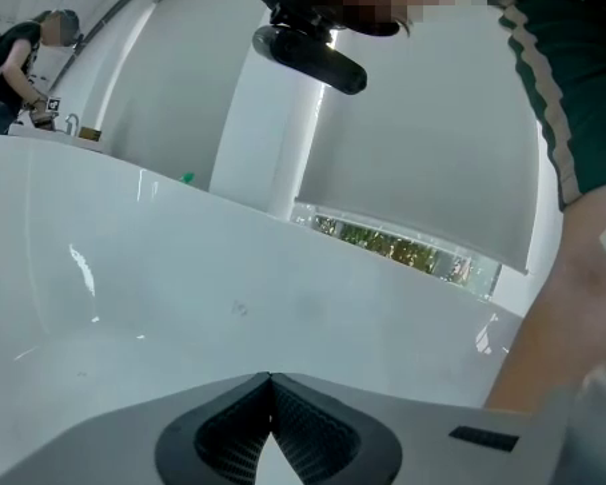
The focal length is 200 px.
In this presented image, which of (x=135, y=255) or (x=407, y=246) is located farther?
(x=407, y=246)

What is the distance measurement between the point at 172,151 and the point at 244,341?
975 millimetres

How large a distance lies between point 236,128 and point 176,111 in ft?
2.16

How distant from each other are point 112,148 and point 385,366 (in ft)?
6.19

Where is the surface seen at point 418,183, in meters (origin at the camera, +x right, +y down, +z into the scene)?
(0.352, -0.184, 0.592)

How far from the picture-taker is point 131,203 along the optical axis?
501mm

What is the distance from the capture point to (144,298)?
45.9 centimetres

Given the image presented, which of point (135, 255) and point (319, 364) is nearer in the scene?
point (319, 364)

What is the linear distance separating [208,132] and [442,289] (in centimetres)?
99.1

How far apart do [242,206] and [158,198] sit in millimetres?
304

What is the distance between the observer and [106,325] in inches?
15.51

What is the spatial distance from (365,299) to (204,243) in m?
0.38

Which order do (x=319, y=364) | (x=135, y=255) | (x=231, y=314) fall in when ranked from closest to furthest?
(x=319, y=364) < (x=231, y=314) < (x=135, y=255)

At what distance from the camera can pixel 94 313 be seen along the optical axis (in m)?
0.38

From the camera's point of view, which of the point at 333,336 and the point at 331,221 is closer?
the point at 333,336

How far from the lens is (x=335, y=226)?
0.73 metres

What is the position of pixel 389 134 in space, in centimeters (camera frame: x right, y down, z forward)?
(27.9, -34.8, 61.5)

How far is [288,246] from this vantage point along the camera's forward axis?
0.40 metres

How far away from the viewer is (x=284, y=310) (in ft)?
1.25

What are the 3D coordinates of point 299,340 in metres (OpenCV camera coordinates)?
(-0.003, 0.188, 0.363)

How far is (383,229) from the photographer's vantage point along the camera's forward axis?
0.74 meters

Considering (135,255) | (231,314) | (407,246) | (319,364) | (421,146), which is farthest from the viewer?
(407,246)

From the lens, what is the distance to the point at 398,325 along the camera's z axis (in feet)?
1.09
